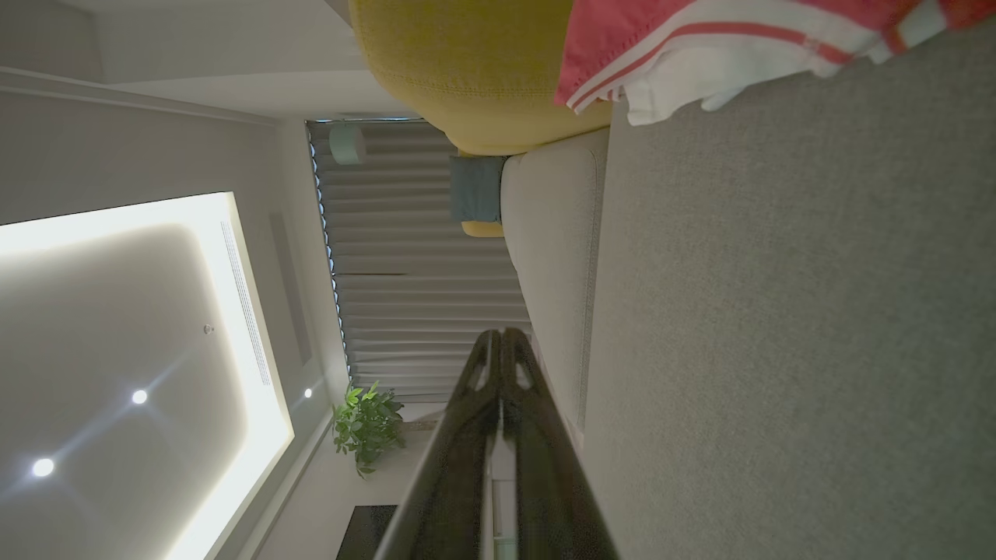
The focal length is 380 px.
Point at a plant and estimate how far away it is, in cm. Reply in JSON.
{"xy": [368, 418], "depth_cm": 360.0}
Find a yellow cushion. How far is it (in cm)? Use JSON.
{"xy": [461, 55], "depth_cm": 45.9}
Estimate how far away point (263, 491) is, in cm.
319.1
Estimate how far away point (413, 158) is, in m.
3.545
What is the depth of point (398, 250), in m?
3.851
